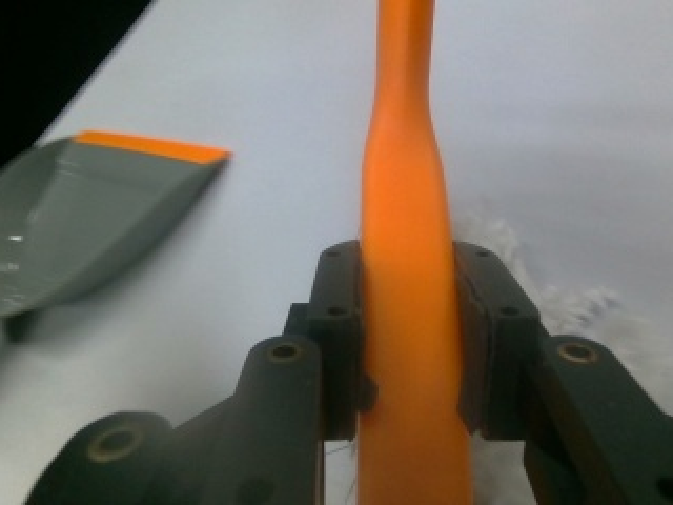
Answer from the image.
Prompt: What's the distance to point (72, 314) from the camera position? (Unit: m) Format: JSON
Response: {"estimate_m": 0.279}

Prompt: How far away from the viewer does point (642, 341) sit? (Unit: m) Format: JSON
Response: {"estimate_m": 0.141}

Prompt: Does point (219, 316) lie beyond 0.1m of the camera? Format: JSON
Response: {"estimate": true}

Prompt: Tell me: point (600, 139) or point (404, 148), which is nearer the camera? Format: JSON
Response: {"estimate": "point (404, 148)"}

